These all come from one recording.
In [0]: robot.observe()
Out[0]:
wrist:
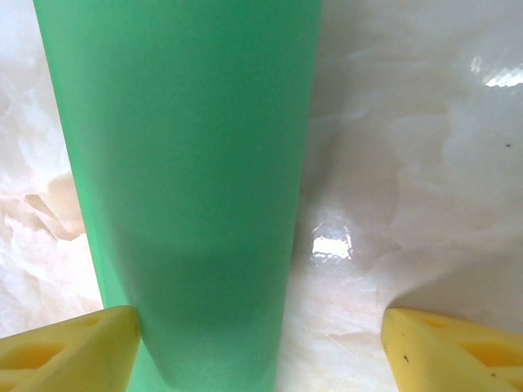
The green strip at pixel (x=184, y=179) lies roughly 4.9 cm from the fingertips.
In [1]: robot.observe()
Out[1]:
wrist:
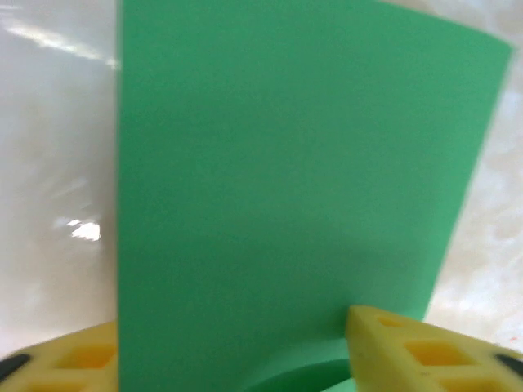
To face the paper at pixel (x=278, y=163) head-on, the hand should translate 0.3 cm to the right and 4.7 cm up.
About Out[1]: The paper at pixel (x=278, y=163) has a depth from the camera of 7.5 cm.
